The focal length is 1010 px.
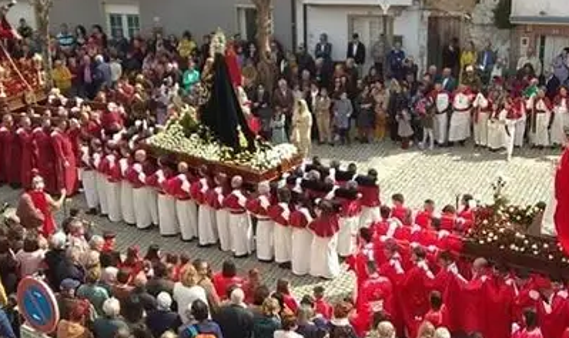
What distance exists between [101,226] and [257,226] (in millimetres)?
3609

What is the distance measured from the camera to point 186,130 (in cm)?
1865

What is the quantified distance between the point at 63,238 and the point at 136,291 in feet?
7.20

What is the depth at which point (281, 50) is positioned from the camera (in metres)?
26.1

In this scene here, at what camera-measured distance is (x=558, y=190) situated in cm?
1319

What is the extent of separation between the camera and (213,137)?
18172mm

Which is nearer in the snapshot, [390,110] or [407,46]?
[390,110]

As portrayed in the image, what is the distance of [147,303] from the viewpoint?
12101mm

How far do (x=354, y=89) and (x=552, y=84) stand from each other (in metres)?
4.42

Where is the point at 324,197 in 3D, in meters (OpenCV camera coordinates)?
(0.64, 0.46, 16.24)

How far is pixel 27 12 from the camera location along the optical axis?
29.9m

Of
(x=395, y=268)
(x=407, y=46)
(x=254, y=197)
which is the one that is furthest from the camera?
(x=407, y=46)

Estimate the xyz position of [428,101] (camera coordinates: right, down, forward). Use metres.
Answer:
(3.08, -1.43, 21.57)

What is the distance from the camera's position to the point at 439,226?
1473 cm

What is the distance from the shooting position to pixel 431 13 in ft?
85.4

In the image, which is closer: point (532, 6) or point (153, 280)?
point (153, 280)

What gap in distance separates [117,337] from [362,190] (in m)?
6.49

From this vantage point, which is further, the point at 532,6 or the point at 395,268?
the point at 532,6

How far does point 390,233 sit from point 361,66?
1185 cm

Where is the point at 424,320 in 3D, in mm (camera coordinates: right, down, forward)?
(1771, 1917, 12803)

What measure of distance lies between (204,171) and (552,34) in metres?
11.8

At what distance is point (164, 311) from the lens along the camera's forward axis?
1205 cm

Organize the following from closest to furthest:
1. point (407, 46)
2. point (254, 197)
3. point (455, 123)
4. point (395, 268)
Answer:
point (395, 268), point (254, 197), point (455, 123), point (407, 46)
